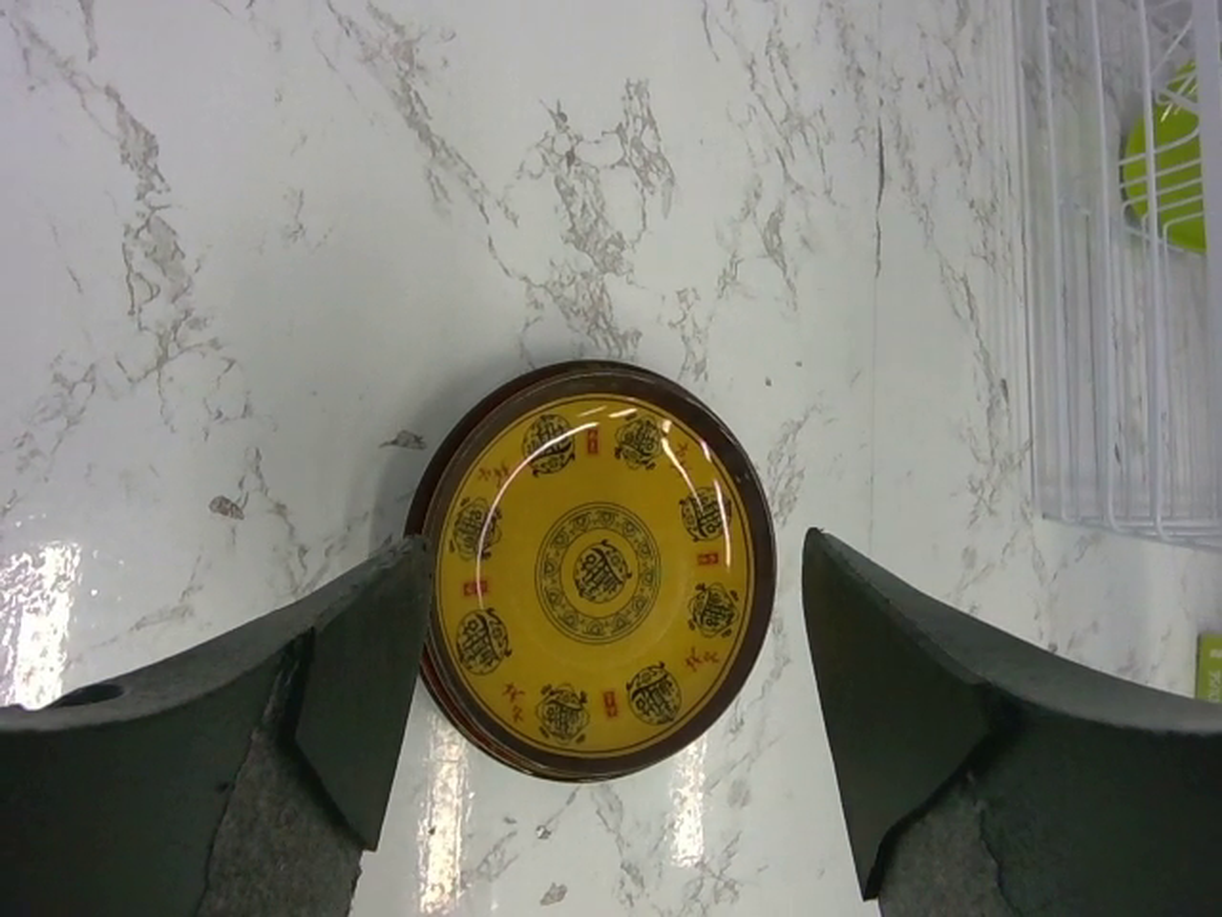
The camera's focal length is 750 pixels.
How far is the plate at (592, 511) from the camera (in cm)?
28.3
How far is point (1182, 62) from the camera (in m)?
0.58
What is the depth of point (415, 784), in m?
0.27
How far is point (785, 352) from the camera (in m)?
0.36
